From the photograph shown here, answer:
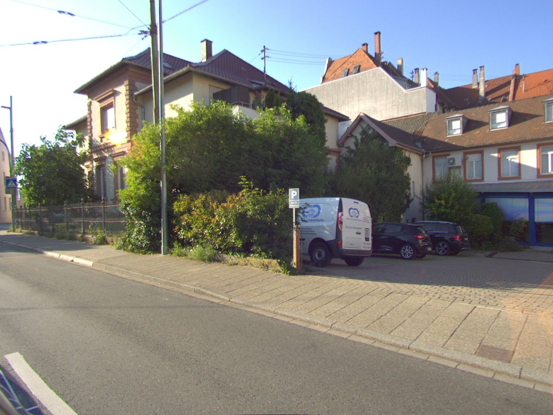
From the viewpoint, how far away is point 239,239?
8.05m

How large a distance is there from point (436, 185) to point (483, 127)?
5.14 metres

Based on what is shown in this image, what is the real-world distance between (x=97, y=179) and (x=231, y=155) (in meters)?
13.7

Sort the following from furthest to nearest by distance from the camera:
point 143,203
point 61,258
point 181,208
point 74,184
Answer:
point 74,184 > point 61,258 > point 143,203 > point 181,208

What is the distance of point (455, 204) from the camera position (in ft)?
68.1

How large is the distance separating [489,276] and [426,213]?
19496 mm

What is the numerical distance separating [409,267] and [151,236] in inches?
302

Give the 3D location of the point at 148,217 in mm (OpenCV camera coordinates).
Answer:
(-3778, 296, 10202)

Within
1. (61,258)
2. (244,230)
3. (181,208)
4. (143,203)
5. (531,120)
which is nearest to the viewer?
(244,230)

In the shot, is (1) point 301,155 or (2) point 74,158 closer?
(1) point 301,155

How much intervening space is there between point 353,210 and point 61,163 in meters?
17.7

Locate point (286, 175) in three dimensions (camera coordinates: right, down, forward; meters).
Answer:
(0.36, -1.13, 12.35)

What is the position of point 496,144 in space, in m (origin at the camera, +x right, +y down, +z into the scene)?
(14.85, -4.13, 23.24)

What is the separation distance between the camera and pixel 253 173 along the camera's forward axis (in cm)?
1158

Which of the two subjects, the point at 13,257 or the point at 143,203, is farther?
the point at 13,257

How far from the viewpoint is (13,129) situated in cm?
2515

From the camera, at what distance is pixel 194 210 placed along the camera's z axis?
29.9ft

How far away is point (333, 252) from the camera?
876 cm

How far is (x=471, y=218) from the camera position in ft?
66.6

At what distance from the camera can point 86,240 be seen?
14.2m

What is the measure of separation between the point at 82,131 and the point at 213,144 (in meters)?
18.2

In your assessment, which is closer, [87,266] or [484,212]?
[87,266]

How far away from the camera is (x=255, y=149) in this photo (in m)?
11.6
